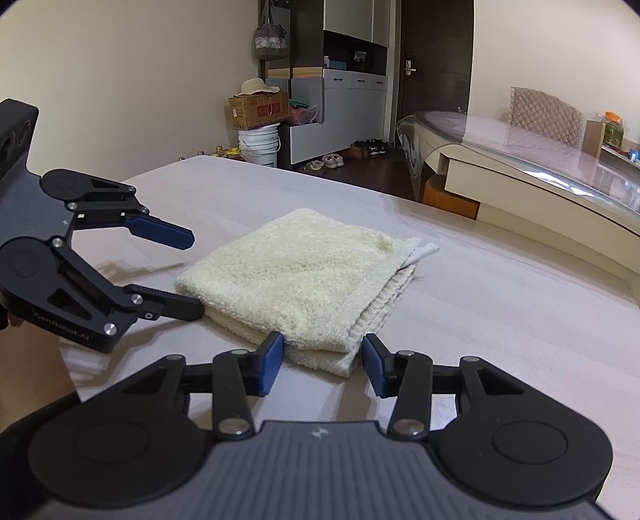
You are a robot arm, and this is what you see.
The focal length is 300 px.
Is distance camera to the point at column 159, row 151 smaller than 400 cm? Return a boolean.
True

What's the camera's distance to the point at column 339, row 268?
20.4 cm

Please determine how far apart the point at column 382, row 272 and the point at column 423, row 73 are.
334.0 cm

